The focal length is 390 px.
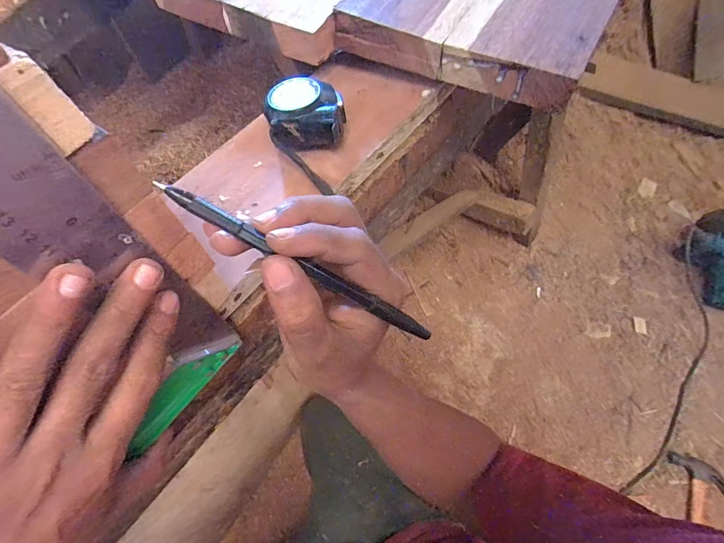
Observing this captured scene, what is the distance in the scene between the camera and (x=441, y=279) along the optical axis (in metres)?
1.06

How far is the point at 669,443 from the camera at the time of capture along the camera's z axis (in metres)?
0.83

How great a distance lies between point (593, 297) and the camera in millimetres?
1008

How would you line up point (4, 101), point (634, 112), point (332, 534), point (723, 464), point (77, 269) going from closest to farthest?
1. point (4, 101)
2. point (77, 269)
3. point (332, 534)
4. point (723, 464)
5. point (634, 112)

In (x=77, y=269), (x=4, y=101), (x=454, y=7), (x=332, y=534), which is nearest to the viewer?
(x=4, y=101)

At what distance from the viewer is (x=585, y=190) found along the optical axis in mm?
1190

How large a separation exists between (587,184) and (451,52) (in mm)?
1082

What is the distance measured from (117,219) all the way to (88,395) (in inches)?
3.13

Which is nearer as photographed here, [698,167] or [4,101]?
[4,101]

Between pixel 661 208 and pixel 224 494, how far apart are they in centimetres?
136.8

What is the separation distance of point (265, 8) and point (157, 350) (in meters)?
0.33

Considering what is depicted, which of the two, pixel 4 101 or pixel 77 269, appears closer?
pixel 4 101

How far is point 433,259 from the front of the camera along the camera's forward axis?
1.08m

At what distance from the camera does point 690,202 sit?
1139 mm

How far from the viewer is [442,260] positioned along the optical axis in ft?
3.55

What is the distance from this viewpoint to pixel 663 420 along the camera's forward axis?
0.85 meters

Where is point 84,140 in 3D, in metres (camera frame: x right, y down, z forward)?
(-0.106, -0.050, 0.148)

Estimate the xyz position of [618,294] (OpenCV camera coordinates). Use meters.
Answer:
(0.670, 0.060, 1.014)

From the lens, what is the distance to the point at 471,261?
107.5 centimetres

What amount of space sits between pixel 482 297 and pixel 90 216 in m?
0.98

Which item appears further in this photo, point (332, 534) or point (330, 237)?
point (332, 534)

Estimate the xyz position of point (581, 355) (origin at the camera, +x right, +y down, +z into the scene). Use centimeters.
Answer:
(53.4, 20.4, 94.0)

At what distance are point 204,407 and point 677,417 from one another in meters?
1.02
